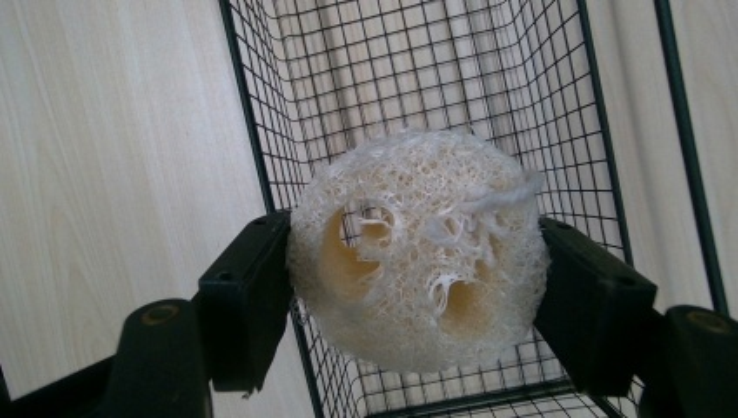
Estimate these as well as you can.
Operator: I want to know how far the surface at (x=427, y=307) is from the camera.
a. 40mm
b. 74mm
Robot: b
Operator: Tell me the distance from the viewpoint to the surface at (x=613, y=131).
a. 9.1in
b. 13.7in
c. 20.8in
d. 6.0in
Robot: a
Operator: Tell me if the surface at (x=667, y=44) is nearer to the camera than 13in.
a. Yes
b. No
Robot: a
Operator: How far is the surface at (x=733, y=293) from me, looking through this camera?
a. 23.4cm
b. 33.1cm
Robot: a
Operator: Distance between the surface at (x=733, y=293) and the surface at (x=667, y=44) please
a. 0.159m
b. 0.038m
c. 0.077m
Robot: a
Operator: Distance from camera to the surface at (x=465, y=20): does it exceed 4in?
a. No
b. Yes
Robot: b
